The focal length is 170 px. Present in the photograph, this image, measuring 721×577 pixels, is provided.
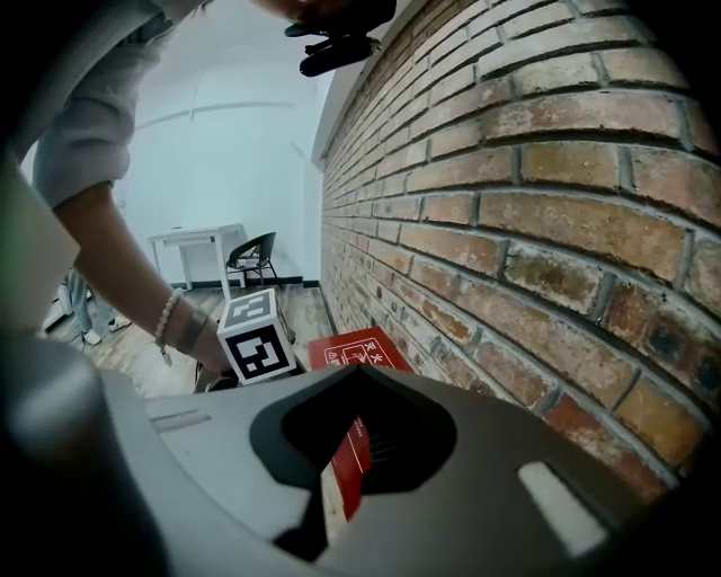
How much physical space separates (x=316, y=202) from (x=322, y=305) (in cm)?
108.3

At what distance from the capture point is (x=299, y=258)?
6.121ft

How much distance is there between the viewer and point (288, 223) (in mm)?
1705

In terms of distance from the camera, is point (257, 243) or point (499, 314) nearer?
point (499, 314)

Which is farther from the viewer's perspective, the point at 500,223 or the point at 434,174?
the point at 434,174

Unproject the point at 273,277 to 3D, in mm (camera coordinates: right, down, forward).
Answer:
(-1044, -72, 1901)

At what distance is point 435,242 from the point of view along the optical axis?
0.279 metres

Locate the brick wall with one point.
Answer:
[541,227]

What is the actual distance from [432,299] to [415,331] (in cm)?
9.0

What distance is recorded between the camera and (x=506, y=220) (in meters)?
0.160

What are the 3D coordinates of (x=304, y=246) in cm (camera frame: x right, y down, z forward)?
(-61.9, -41.7, 181.1)

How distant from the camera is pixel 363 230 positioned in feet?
1.984

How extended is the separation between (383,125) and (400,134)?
5.42 inches

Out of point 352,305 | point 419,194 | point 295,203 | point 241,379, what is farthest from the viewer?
point 295,203

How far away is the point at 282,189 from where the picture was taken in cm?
156.8

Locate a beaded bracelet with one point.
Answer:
(163, 317)

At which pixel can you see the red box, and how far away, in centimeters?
(358,348), 37.7 centimeters

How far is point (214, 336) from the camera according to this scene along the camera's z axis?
0.493 feet

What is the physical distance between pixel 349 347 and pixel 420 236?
289 mm

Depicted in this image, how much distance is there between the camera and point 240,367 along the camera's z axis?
0.144 m
